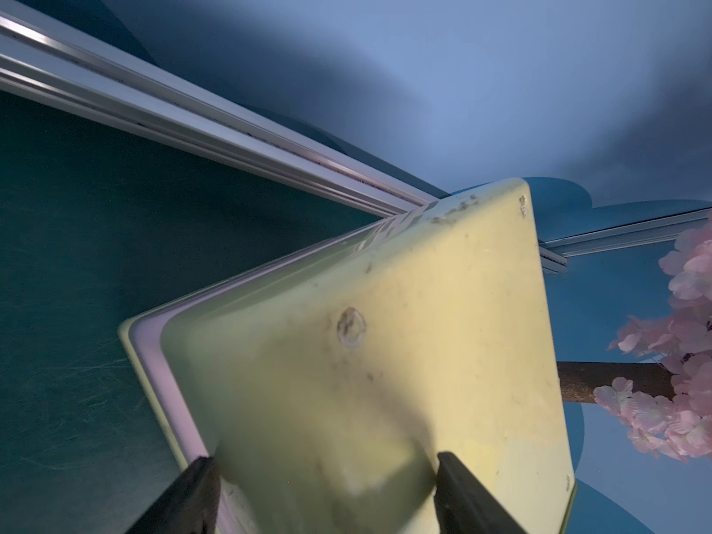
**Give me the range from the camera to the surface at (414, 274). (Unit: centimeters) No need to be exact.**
9cm

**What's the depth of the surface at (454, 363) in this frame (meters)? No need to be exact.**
0.11m

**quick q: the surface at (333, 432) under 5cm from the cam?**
No

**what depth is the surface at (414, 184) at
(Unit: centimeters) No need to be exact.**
41cm

